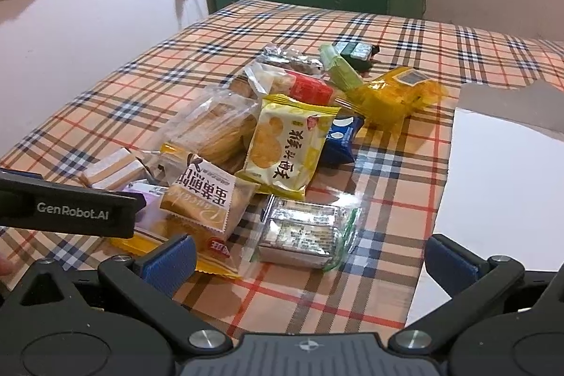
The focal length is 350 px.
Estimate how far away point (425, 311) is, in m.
0.181
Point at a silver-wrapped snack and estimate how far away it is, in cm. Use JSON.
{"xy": [307, 233], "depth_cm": 21.8}
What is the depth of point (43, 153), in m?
0.312
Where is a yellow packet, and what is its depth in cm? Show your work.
Pixel: (285, 147)
Opposite edges: (271, 192), (301, 102)
Span in the image = sqrt((301 - 271)^2 + (192 - 102)^2) = 95 px
True span: about 7.5 cm
Distance = focal length * true span / span in the image = 350 * 7.5 / 95 = 27.6 cm
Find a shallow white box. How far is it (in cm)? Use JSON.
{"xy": [522, 192], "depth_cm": 25.4}
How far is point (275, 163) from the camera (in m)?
0.270
